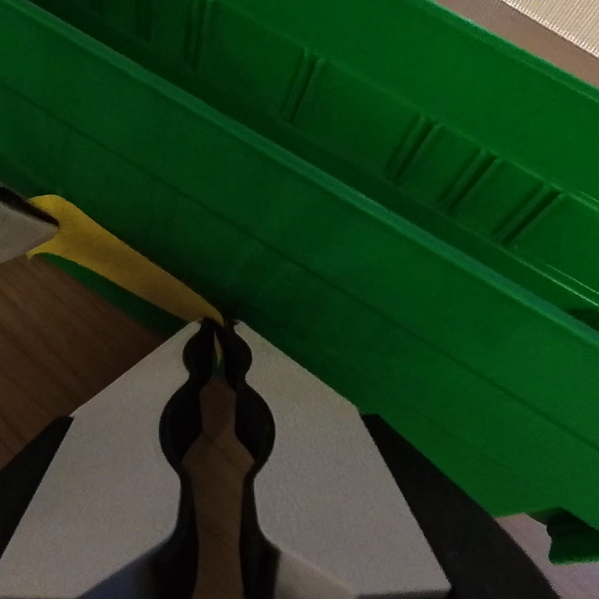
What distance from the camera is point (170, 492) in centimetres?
7.3

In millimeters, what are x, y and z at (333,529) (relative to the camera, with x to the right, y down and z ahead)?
(5, 35, 70)

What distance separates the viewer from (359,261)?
0.369ft

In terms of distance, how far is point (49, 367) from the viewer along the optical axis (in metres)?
0.159

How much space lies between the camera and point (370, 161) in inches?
7.88

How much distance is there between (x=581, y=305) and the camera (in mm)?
197

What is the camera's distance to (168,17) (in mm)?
199

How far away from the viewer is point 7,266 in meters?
0.178

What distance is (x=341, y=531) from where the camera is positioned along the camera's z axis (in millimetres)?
70

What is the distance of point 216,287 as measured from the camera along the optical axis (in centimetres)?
14.1
